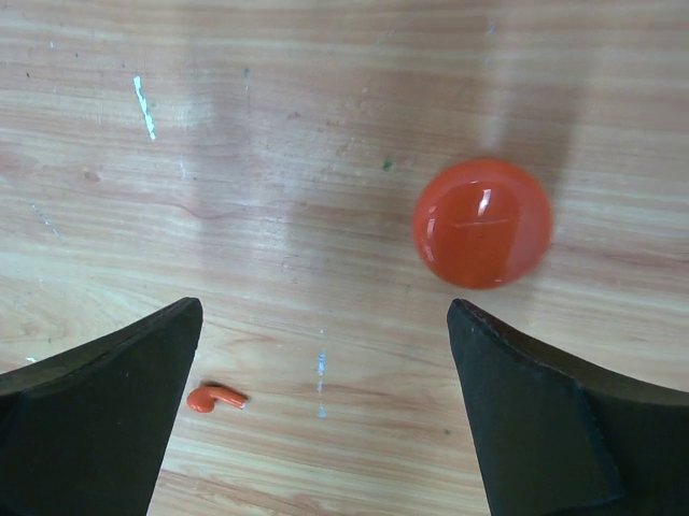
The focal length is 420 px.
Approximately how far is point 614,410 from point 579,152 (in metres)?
0.115

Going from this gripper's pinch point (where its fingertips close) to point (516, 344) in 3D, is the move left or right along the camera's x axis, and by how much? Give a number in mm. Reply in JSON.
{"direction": "right", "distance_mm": 49}

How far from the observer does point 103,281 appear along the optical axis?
0.222m

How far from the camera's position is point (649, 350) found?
170 mm

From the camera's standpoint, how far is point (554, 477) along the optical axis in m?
0.078

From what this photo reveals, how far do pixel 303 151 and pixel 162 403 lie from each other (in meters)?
0.106

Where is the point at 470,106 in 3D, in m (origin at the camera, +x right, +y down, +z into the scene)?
(0.047, -0.054, 0.151)

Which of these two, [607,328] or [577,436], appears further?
[607,328]

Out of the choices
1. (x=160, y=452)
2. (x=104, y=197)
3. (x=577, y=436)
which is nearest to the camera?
(x=577, y=436)

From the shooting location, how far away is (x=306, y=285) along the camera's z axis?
0.195m

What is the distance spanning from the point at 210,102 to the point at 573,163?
14.3cm

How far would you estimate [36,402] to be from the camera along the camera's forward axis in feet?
0.228

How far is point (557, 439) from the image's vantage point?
0.078m

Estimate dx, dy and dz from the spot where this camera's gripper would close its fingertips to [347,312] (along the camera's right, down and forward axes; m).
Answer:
(0.009, 0.007, 0.046)

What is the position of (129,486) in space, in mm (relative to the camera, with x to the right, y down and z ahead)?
(-52, 57, 102)

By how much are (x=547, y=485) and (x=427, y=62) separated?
0.437 feet

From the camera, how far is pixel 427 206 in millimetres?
150

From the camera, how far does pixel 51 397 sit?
0.073 metres

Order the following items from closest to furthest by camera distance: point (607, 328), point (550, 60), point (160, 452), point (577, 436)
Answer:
point (577, 436) → point (160, 452) → point (550, 60) → point (607, 328)

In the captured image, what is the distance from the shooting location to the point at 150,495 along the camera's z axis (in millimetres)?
113

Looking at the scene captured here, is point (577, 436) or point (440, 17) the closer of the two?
point (577, 436)

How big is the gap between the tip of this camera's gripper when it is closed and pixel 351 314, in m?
0.048

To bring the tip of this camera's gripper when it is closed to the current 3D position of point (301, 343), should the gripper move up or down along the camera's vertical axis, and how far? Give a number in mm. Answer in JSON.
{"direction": "down", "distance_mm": 24}

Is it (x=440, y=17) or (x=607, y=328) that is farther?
(x=607, y=328)

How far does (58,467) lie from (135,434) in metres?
0.028

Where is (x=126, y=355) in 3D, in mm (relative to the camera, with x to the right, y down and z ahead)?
(-51, 24, 99)

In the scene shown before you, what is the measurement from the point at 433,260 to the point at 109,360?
111 millimetres
